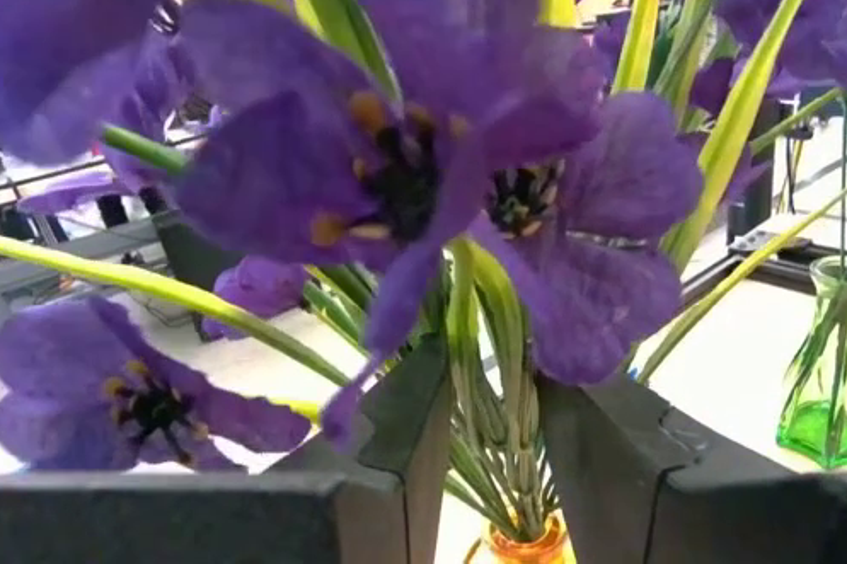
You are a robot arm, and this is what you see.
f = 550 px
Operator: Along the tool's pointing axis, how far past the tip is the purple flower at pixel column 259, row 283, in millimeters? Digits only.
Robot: 18
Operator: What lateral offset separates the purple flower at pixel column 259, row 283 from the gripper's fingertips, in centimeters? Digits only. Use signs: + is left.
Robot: 5.2
